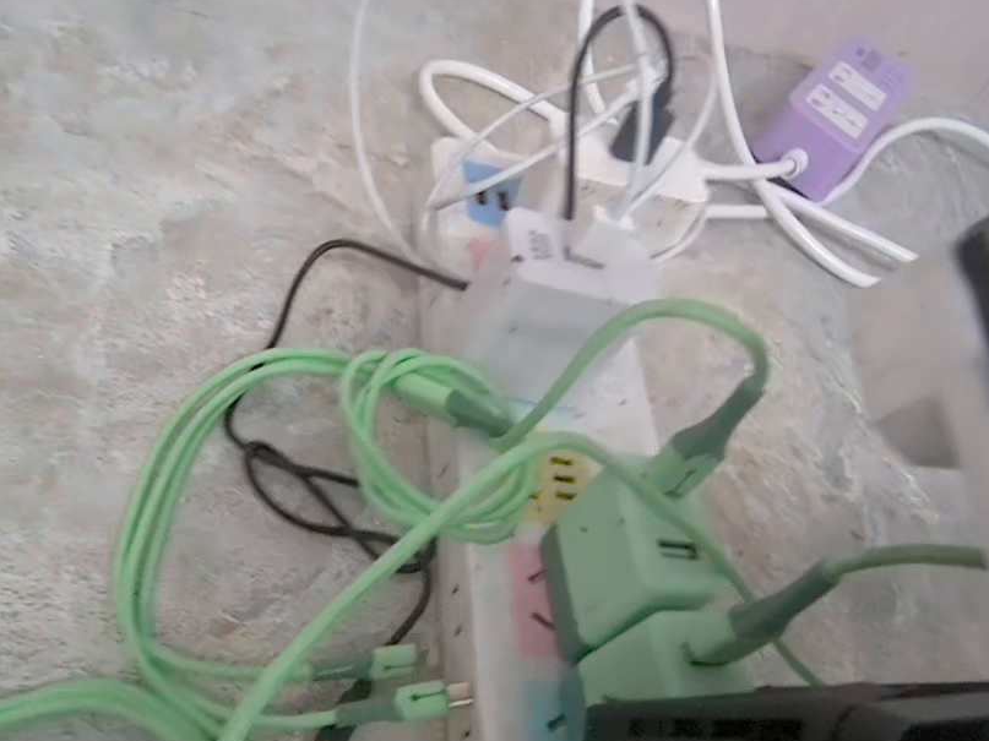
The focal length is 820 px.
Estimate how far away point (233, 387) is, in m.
0.282
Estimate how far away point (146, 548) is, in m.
0.249
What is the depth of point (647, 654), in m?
0.200
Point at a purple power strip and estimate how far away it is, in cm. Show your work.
Location: (835, 116)
Edges: (799, 86), (869, 143)
Span in pixels = sqrt((869 - 799)^2 + (143 - 86)^2) = 90 px
Actual span: about 5.1 cm
Depth = focal length * actual span / span in pixels = 820 * 5.1 / 90 = 46.5 cm
